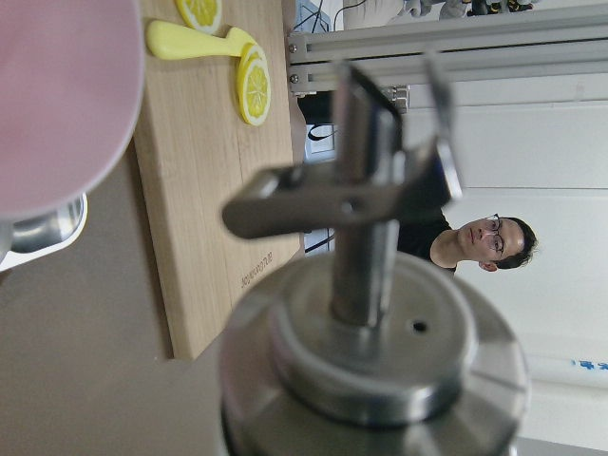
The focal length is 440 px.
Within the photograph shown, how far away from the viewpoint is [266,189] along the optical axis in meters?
0.138

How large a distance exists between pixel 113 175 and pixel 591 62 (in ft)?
1.444

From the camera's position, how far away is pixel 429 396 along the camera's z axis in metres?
0.130

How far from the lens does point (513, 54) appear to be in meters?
0.439

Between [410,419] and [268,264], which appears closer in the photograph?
[410,419]

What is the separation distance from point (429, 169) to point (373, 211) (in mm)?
19

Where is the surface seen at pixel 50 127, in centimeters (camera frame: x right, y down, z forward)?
(-5.9, -2.3, 10.2)

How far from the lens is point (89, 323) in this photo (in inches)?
9.85

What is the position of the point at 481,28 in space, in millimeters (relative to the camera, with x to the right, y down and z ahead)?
(178, -200, 443)

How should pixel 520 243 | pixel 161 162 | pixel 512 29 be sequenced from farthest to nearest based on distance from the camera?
pixel 520 243, pixel 512 29, pixel 161 162

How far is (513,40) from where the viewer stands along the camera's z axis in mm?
435

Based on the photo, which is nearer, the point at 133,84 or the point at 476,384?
the point at 133,84

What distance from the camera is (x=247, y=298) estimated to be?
179mm

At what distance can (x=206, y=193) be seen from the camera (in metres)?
0.333

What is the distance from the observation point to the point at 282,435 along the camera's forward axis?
0.132 metres

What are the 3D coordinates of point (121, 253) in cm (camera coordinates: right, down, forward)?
(-11.4, 1.6, 27.2)

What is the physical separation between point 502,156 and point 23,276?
2.374 meters

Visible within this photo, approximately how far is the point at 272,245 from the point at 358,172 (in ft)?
1.098

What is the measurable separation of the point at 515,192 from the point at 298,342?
2.402 metres

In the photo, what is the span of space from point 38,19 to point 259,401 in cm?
12.3

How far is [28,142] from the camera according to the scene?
10.0cm

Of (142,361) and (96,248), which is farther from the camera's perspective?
(142,361)

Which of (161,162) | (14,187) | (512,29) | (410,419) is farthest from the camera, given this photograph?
(512,29)
